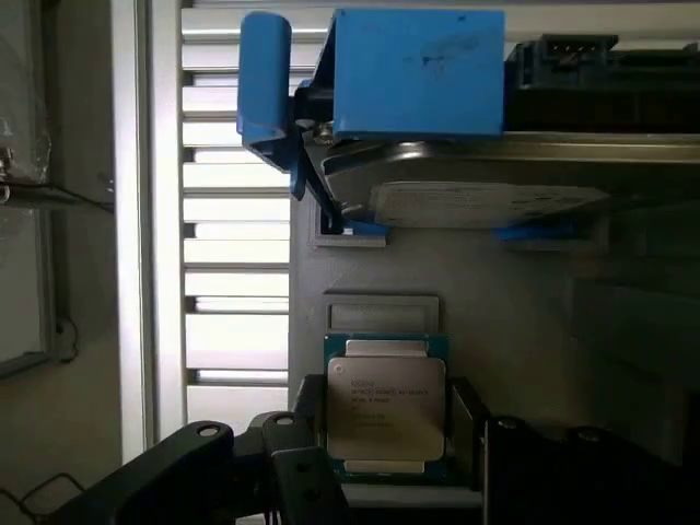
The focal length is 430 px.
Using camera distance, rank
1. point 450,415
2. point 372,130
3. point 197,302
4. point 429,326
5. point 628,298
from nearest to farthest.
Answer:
point 372,130 < point 450,415 < point 628,298 < point 429,326 < point 197,302

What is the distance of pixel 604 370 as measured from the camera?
217mm

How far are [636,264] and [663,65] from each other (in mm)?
175

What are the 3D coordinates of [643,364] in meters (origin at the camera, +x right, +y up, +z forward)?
(0.112, -0.037, 0.162)

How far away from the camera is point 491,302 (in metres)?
0.219

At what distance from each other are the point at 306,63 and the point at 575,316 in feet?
0.617

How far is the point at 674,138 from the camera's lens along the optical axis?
70 mm

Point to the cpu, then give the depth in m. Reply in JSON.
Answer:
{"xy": [386, 406], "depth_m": 0.137}

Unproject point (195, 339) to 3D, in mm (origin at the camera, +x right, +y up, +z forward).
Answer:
(-84, -39, 234)

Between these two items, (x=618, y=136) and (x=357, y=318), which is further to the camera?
(x=357, y=318)

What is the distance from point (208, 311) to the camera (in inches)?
9.27

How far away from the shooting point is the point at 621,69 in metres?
0.069

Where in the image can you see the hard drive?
(492, 202)

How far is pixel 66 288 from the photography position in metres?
1.072

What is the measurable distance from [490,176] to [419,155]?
2.2cm

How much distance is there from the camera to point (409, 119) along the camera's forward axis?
6.4cm

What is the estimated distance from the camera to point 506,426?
0.344 ft

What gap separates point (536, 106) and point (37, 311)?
1190mm

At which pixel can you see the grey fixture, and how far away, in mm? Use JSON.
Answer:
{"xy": [526, 317], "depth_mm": 218}

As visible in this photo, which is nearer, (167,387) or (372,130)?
(372,130)
